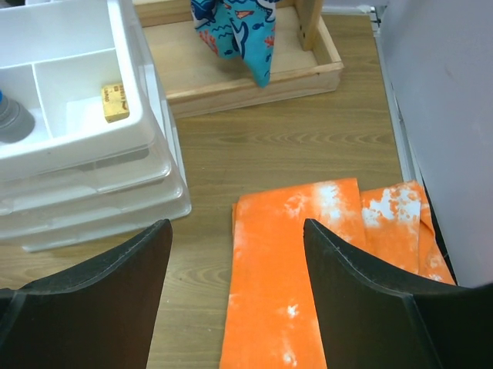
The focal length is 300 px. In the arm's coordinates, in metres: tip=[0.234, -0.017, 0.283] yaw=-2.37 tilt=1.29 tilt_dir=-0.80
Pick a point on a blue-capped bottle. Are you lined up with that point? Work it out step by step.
Blue-capped bottle: pixel (16, 119)
Where the gripper would land if lowered straight down: (242, 283)
Error right in the image ≈ -0.175 m
Error up in the image ≈ 0.101 m
Image right, in the arm's axes = (cos(yaw), sin(yaw)) = (cos(-2.37), sin(-2.37)) = (-0.717, -0.697)
Image up, in the arm's axes = (-sin(yaw), cos(yaw)) = (0.697, -0.717)
Move = error right × image right + error up × image up = -0.175 × (-0.717, -0.697) + 0.101 × (0.697, -0.717) = (0.196, 0.050) m
New position = tip + move = (0.234, -0.017) + (0.196, 0.050) = (0.430, 0.033) m
Length of the move = √(0.196² + 0.050²) = 0.202 m
Lined up (within 0.02 m)? 0.202 ≥ 0.02, so no
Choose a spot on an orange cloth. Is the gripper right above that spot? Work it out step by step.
Orange cloth: pixel (273, 332)
Where the gripper would land if lowered straight down: (242, 283)
Error right in the image ≈ 0.036 m
Error up in the image ≈ -0.056 m
Image right, in the arm's axes = (cos(yaw), sin(yaw)) = (cos(-2.37), sin(-2.37)) = (-0.717, -0.697)
Image up, in the arm's axes = (-sin(yaw), cos(yaw)) = (0.697, -0.717)
Move = error right × image right + error up × image up = 0.036 × (-0.717, -0.697) + (-0.056) × (0.697, -0.717) = (-0.065, 0.015) m
New position = tip + move = (0.234, -0.017) + (-0.065, 0.015) = (0.169, -0.002) m
Length of the move = √((-0.065)² + 0.015²) = 0.067 m
Lined up (within 0.02 m)? 0.067 ≥ 0.02, so no
